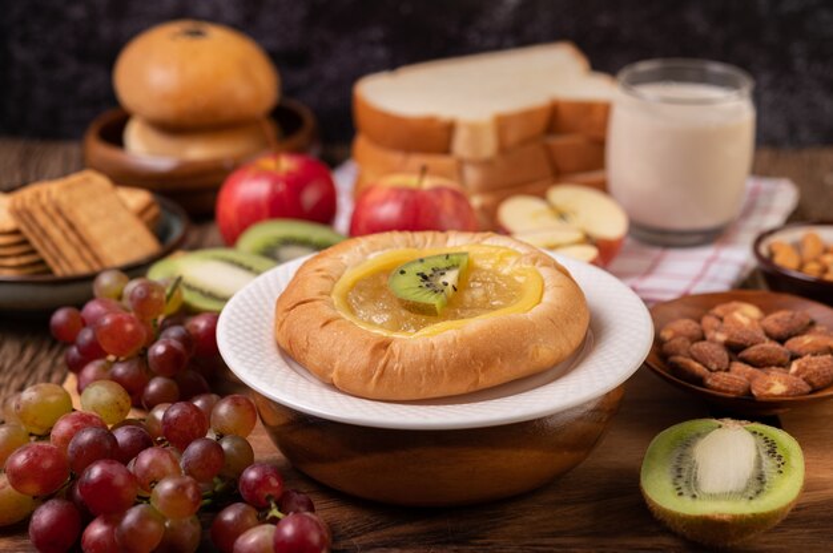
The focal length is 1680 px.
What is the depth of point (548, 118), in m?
0.93
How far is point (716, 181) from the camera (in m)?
0.86
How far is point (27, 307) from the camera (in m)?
0.77
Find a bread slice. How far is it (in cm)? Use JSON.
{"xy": [483, 101], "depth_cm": 92.8}
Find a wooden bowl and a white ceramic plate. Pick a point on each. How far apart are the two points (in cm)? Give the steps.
Wooden bowl: at (437, 455), depth ≈ 59.3 cm
White ceramic plate: at (477, 408), depth ≈ 58.9 cm
Offset in the image plane ≈ 2.2 cm
Depth offset = 59.3 − 58.9 = 0.4 cm
Distance = √(offset in the image plane² + depth offset²) = √(2.2² + 0.4²) = 2.2 cm
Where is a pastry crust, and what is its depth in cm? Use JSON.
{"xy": [437, 351], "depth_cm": 59.8}
